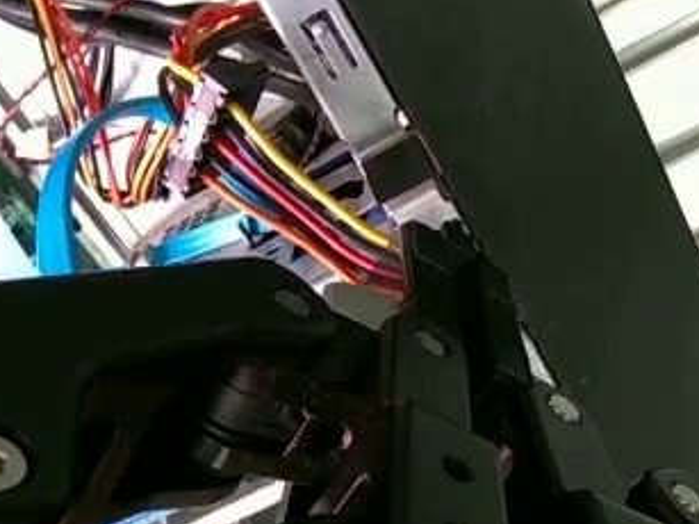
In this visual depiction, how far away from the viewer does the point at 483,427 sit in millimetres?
125

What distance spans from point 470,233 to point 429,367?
6.5 centimetres

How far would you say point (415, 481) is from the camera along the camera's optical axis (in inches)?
3.37

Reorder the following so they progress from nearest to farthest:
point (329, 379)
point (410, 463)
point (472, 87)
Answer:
point (410, 463) < point (329, 379) < point (472, 87)

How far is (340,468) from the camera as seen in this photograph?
0.329ft

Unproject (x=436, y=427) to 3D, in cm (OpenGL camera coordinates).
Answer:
(0.9, -1.8, -9.7)

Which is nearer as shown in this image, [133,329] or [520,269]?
[133,329]

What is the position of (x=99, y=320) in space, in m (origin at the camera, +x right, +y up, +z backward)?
(-0.026, -0.006, -0.094)

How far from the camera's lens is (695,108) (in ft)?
1.124

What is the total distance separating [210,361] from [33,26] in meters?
0.211

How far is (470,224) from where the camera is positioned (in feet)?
0.565

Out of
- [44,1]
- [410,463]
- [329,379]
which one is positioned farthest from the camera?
[44,1]

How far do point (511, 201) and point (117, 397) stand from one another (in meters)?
0.097

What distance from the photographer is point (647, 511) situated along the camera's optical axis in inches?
4.49

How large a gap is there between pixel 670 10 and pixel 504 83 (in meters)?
0.198

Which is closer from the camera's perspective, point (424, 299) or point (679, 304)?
point (424, 299)

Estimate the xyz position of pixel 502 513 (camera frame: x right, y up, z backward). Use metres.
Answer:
(0.015, -0.025, -0.088)

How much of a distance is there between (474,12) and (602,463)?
0.079 m

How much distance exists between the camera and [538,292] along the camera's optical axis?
17.7 centimetres

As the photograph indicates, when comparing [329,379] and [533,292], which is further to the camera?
[533,292]

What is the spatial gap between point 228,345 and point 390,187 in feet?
0.249

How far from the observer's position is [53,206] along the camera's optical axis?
16.7 centimetres

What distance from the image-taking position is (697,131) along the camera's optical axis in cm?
34.6
